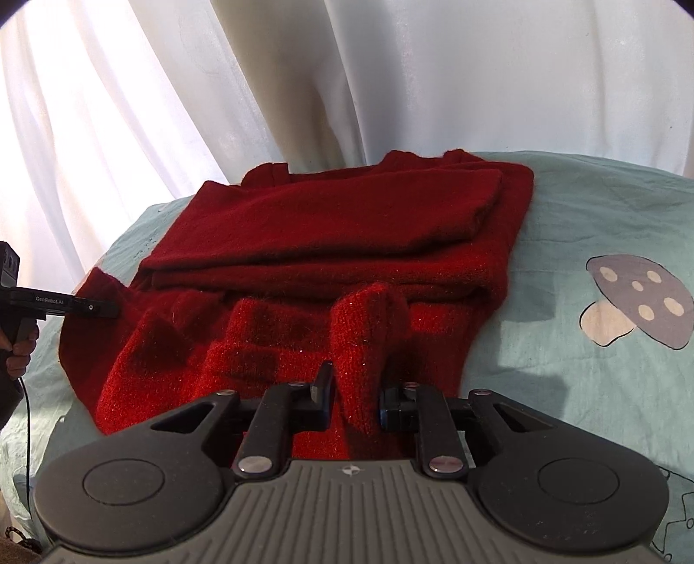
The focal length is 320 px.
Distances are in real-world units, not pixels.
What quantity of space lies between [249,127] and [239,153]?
0.067m

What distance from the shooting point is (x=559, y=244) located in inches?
8.02

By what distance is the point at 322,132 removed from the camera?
42.9cm

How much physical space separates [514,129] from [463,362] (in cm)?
32.9

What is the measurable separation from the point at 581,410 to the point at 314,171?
1.558 ft

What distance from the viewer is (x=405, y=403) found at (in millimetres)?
90

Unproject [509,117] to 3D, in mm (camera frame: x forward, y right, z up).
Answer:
(318, 187, 224)

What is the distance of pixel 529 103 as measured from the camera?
289mm

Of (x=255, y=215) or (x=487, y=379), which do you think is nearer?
(x=487, y=379)

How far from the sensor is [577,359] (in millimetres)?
142

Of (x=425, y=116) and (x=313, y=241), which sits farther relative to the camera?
(x=425, y=116)

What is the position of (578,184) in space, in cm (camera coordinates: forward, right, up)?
(24.8, 22.0, 11.4)

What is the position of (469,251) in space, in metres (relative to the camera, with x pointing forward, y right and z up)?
(0.175, 0.064, 0.027)

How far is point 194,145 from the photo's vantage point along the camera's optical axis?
0.534m

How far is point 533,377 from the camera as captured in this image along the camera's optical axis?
0.482 ft

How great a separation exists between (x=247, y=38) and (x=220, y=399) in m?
0.451

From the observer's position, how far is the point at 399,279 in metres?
0.182

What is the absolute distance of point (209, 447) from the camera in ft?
0.204

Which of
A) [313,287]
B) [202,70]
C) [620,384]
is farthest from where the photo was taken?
[202,70]

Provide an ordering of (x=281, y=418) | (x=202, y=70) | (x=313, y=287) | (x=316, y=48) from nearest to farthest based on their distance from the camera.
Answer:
1. (x=281, y=418)
2. (x=313, y=287)
3. (x=316, y=48)
4. (x=202, y=70)

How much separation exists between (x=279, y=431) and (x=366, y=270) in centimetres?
13.8

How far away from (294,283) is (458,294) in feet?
0.364

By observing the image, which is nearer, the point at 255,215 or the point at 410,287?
the point at 410,287
